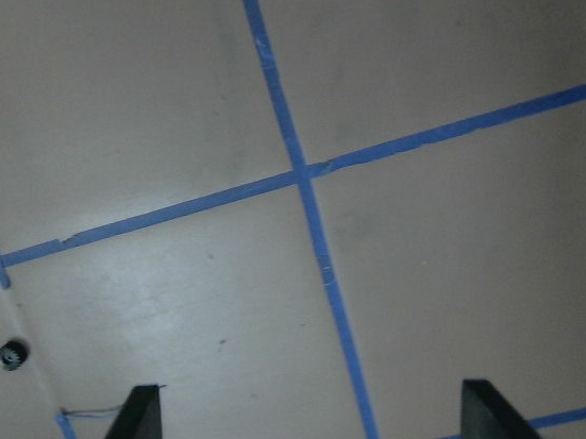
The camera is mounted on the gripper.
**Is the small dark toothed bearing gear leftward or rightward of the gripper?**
left

